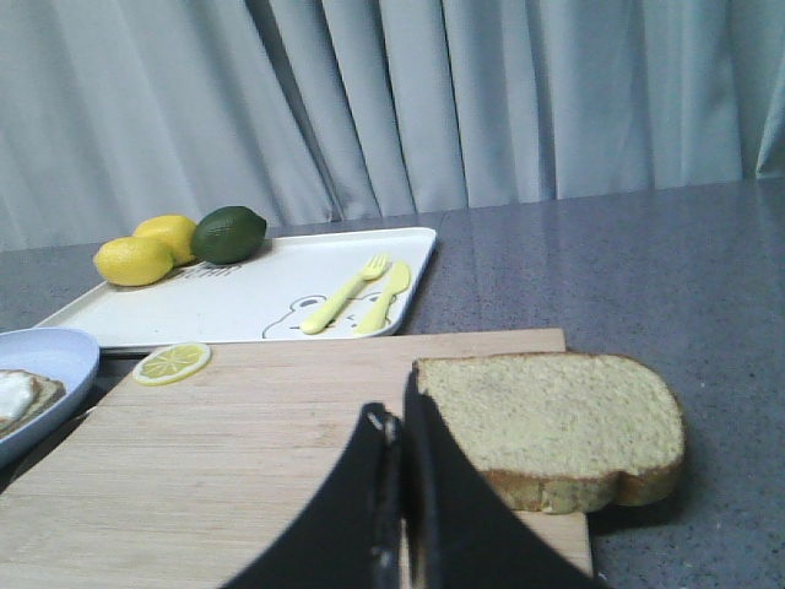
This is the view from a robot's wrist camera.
### Would a gripper nudging the wooden cutting board at <180, 477> straight to the image's closest side edge push it right or left?
Left.

### If the gripper moved sideways into the bread at <568, 432>, which side of the gripper, right or left, would lead into the contact, as the camera sees it?
Right.

